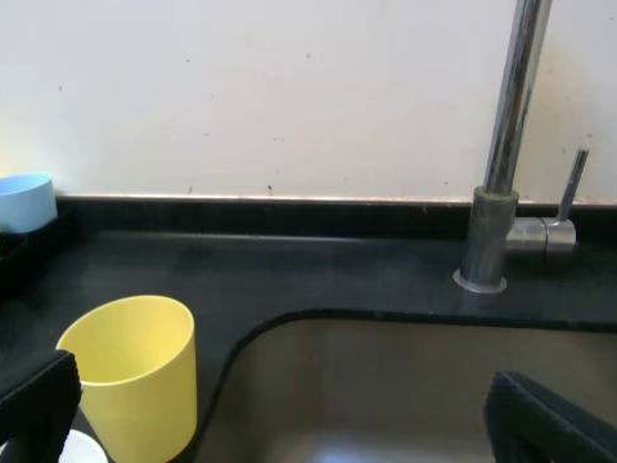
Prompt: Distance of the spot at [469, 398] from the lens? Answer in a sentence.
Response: In this image, the depth of the spot at [469, 398] is roughly 0.384 meters.

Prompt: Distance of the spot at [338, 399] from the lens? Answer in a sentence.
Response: In this image, the depth of the spot at [338, 399] is roughly 0.383 meters.

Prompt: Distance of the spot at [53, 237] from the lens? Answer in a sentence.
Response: In this image, the depth of the spot at [53, 237] is roughly 0.481 meters.

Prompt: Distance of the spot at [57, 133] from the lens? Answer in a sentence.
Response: In this image, the depth of the spot at [57, 133] is roughly 0.491 meters.

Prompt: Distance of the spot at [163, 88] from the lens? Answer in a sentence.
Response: In this image, the depth of the spot at [163, 88] is roughly 0.460 meters.

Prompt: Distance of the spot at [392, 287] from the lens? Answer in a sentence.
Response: In this image, the depth of the spot at [392, 287] is roughly 0.414 meters.

